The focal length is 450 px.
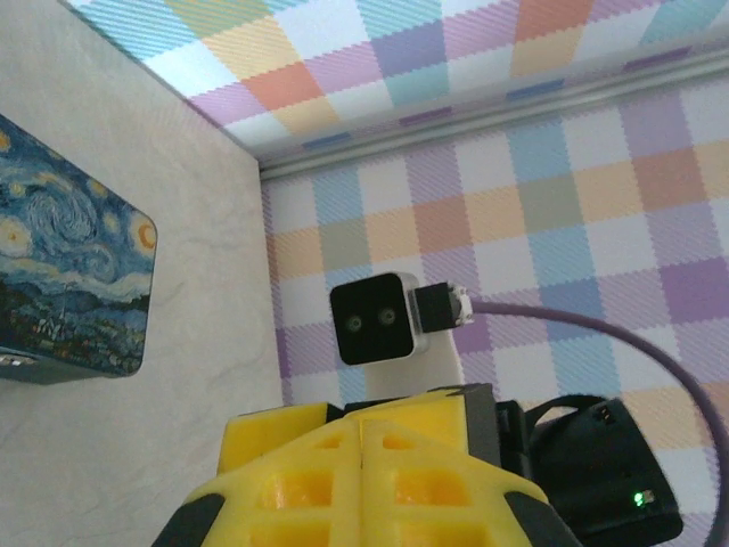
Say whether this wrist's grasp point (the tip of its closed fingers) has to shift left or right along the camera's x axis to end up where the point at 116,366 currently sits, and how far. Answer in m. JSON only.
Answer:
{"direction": "left", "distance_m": 0.165}

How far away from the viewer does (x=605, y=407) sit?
22.9 cm

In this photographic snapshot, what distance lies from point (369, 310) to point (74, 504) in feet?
0.964

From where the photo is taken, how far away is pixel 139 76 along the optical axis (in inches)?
19.81

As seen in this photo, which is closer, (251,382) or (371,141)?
(251,382)

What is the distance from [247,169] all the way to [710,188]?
28.47 inches

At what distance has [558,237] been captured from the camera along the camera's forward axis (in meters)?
0.719

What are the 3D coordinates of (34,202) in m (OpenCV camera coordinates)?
(-0.191, -0.043, 0.262)

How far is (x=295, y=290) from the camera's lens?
819 mm

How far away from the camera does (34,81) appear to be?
0.366 meters

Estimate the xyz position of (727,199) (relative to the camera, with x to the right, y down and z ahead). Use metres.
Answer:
(0.553, -0.112, 0.663)

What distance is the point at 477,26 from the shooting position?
0.548 meters

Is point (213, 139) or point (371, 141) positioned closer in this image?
point (213, 139)

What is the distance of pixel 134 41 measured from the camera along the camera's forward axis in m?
0.482

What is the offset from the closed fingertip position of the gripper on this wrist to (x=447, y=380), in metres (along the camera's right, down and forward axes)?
(0.041, 0.014, 0.117)

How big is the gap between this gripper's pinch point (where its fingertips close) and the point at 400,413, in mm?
33

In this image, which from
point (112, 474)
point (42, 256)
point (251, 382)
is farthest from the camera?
point (251, 382)

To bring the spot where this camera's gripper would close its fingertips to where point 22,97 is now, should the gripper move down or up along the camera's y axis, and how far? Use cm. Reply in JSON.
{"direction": "up", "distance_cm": 17.7}

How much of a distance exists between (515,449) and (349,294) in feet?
0.329

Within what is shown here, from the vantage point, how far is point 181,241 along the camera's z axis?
52.7cm

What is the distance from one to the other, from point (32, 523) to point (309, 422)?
26.9 centimetres

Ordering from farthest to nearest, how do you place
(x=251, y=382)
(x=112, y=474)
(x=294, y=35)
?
(x=251, y=382) → (x=294, y=35) → (x=112, y=474)

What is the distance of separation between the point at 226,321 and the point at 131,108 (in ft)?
0.907

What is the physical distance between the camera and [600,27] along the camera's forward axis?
585 mm

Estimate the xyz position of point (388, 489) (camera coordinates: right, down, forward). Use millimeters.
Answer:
(4, 31, 64)

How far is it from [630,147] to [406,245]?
39.0 cm

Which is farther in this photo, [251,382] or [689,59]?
[689,59]
